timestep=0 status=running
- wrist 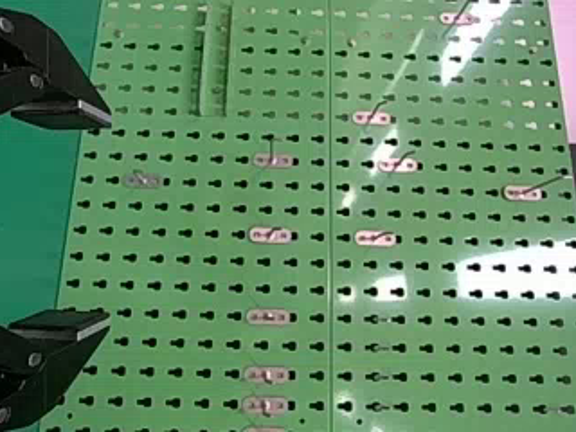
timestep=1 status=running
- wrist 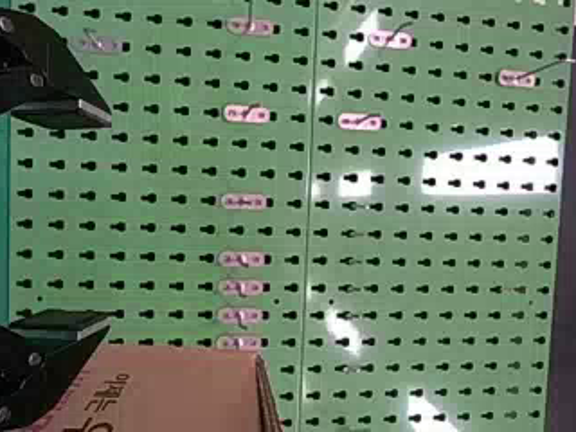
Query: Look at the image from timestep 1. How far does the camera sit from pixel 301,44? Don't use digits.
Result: six hundred sixty-three millimetres
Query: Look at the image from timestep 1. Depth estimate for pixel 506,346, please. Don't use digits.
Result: seven hundred fifty-one millimetres
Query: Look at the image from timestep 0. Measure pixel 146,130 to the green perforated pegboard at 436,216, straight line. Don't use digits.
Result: six hundred millimetres
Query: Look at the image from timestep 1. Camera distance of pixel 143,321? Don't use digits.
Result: six hundred fifty-five millimetres
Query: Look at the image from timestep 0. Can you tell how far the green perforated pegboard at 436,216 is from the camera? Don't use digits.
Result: seven hundred sixty millimetres
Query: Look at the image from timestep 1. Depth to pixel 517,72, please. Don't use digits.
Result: seven hundred twenty millimetres
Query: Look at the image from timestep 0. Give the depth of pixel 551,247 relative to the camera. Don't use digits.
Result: seven hundred sixty millimetres
